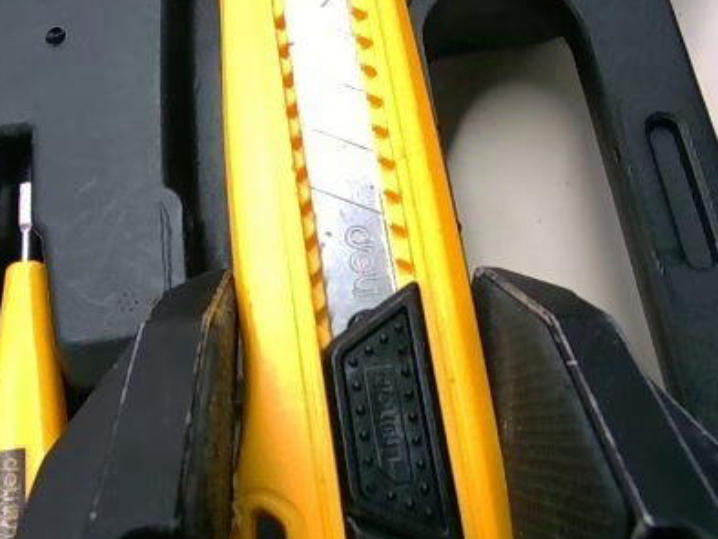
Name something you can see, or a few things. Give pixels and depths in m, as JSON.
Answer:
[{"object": "yellow snap-blade utility knife", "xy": [323, 106], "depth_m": 0.100}]

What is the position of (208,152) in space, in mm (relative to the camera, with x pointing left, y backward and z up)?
(25, -118, 20)

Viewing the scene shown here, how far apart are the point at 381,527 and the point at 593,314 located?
34 mm

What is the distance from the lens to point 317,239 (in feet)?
0.310

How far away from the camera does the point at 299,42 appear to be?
10.3cm

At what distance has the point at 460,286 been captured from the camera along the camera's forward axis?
0.089 metres

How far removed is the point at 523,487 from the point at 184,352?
3.8cm

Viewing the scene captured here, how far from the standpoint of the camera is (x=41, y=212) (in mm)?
105

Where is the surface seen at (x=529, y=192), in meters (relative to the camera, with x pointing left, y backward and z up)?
(-0.030, -0.128, 0.014)

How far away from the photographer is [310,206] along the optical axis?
0.315 feet

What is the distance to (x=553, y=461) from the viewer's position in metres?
0.069

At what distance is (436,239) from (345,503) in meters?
0.034

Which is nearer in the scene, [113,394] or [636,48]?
[113,394]

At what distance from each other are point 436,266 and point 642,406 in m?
0.032

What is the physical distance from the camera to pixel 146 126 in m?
0.111

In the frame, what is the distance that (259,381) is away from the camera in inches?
3.44

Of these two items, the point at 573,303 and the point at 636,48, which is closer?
the point at 573,303
